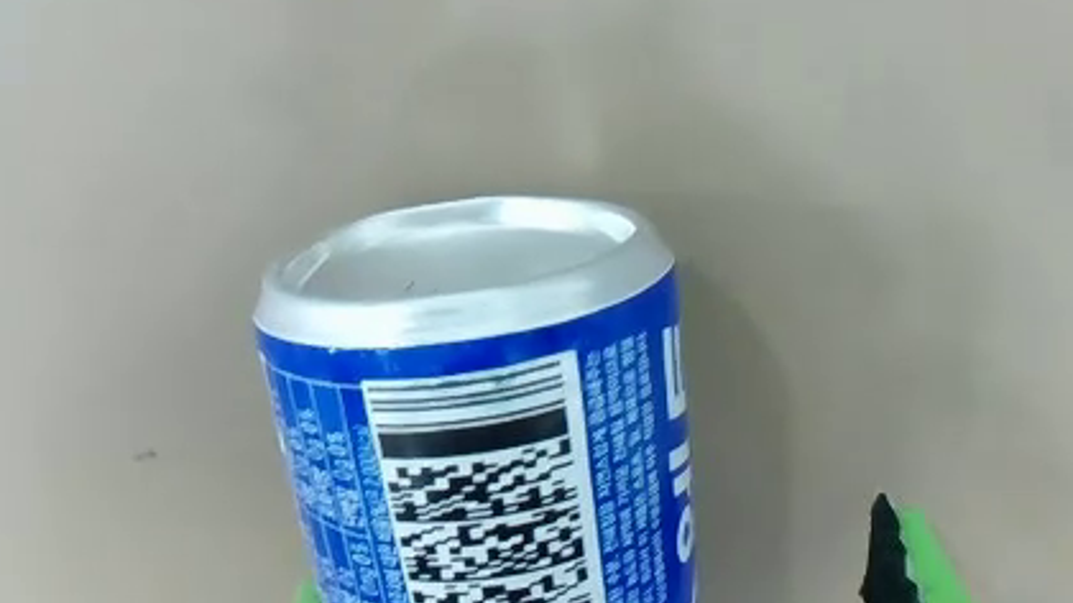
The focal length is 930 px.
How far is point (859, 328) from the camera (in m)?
0.147
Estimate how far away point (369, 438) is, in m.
0.094
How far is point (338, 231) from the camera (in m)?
0.126
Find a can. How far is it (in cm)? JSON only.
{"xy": [473, 353], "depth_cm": 9.1}
